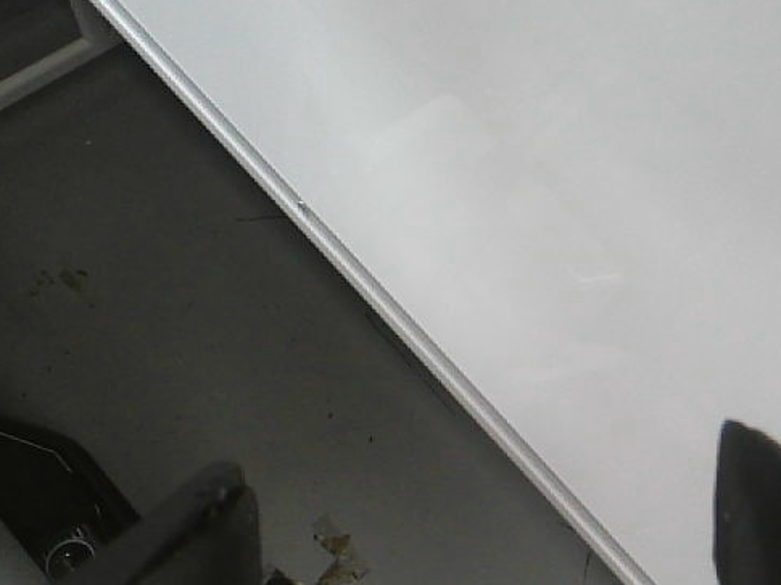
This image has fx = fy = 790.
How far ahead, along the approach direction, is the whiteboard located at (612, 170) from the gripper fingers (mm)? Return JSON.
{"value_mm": 297}
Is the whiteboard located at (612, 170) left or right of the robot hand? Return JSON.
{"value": "right"}
